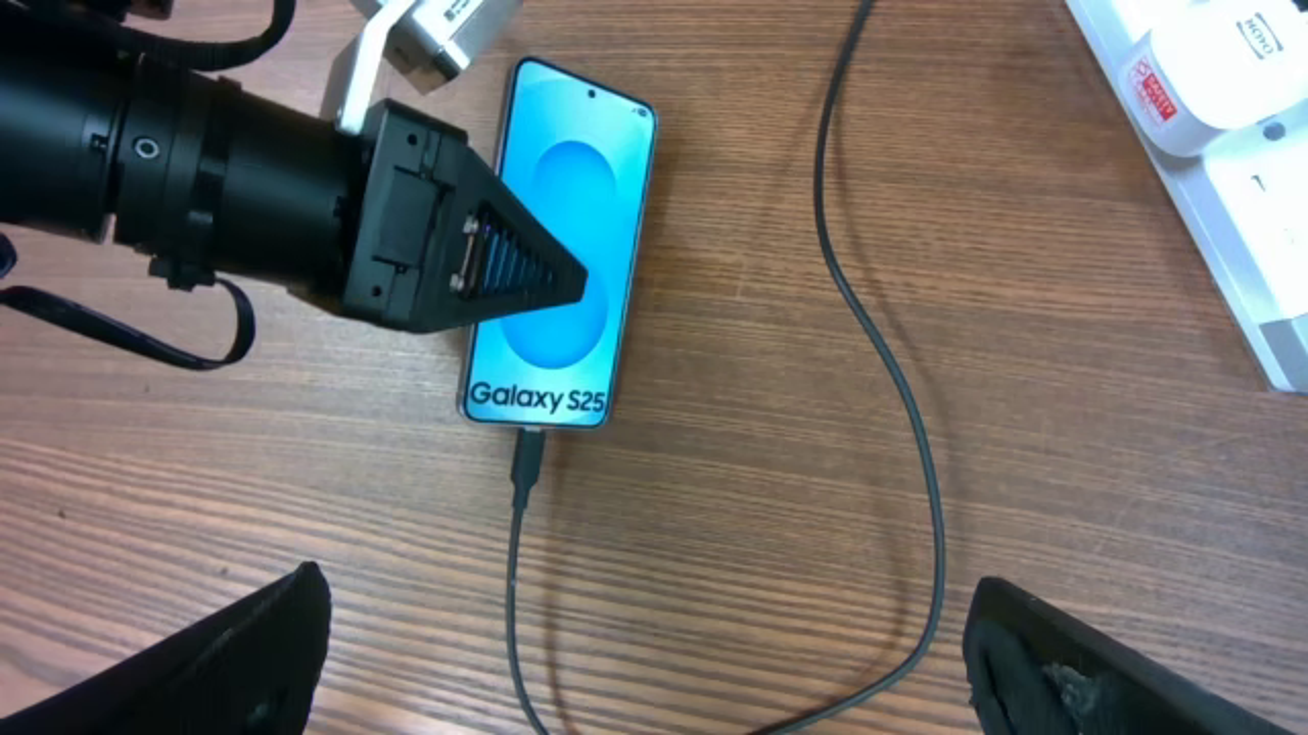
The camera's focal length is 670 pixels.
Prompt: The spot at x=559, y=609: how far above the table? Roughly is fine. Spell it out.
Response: zero centimetres

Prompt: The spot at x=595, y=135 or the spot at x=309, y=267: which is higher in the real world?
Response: the spot at x=309, y=267

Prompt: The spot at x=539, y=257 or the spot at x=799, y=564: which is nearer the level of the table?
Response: the spot at x=799, y=564

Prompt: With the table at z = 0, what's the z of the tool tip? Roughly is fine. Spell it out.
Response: twenty centimetres

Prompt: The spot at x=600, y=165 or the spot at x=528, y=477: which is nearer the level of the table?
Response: the spot at x=528, y=477

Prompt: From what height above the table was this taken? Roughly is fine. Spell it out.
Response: thirty centimetres

